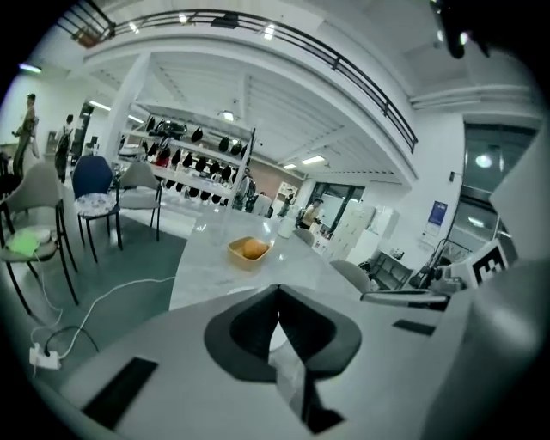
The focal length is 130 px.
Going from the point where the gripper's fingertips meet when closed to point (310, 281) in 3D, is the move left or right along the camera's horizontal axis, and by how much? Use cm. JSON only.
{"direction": "right", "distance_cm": 12.4}

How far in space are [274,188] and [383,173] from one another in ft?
12.500

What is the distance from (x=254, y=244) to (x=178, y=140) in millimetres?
1783

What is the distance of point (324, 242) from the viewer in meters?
3.938

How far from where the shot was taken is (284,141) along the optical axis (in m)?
3.662

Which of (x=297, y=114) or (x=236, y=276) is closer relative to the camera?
(x=236, y=276)

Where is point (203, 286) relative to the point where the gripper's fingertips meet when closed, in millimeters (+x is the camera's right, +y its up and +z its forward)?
(-174, -97, 150)

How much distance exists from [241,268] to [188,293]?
0.563 ft

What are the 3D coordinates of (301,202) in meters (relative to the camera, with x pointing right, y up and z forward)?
(1.075, 0.804, 5.192)

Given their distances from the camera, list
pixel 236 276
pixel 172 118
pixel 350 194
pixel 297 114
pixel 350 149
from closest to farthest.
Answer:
pixel 236 276 < pixel 172 118 < pixel 297 114 < pixel 350 149 < pixel 350 194

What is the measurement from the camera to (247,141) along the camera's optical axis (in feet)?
5.976

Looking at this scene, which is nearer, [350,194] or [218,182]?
[218,182]

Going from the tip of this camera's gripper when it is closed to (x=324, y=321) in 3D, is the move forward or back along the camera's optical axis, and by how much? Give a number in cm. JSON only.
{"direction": "back", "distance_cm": 5.1}

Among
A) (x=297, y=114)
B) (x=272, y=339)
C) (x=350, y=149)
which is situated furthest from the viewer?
(x=350, y=149)

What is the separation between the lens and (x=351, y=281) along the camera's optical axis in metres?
0.553

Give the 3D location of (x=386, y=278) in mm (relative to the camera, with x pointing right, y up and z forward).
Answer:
(2234, -1142, 2002)

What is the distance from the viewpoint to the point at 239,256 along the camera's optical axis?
1.194 feet

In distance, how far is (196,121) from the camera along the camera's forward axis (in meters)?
1.457

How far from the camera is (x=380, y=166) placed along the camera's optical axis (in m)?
2.580

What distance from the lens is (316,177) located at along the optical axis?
535.9 centimetres

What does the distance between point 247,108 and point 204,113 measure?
6.112ft

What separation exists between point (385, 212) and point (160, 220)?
165.40 inches

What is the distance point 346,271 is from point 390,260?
245.9cm

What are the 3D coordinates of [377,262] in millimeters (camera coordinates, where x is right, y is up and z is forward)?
(2202, -870, 2286)

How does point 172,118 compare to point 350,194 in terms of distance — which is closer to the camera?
point 172,118

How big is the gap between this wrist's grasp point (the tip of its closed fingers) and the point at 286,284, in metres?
0.313

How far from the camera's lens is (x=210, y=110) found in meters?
2.745
